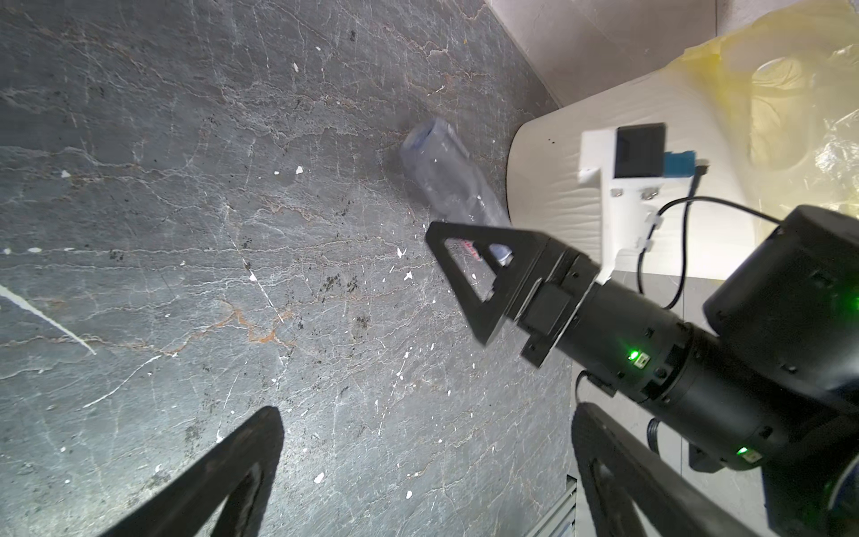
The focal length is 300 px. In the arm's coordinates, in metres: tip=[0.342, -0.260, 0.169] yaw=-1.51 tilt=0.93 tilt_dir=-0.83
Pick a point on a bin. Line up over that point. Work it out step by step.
Bin: at (557, 186)
Spot straight below the gripper: (257, 348)
Error right in the picture ≈ 0.313 m
Error up in the picture ≈ 0.150 m
Picture right, in the arm's axes = (cos(yaw), sin(yaw)) = (cos(-1.51), sin(-1.51)) = (0.061, -0.998)
Picture up, in the arm's axes = (-sin(yaw), cos(yaw)) = (0.998, 0.061)
Move = error right × picture right + error up × picture up = 0.313 × (0.061, -0.998) + 0.150 × (0.998, 0.061) = (0.169, -0.303) m
Target = tip + move = (0.342, -0.260) + (0.169, -0.303) = (0.511, -0.563) m
Length of the move = √(0.169² + (-0.303)²) = 0.347 m
Lined up to begin with (within 0.02 m)? 0.347 ≥ 0.02, so no
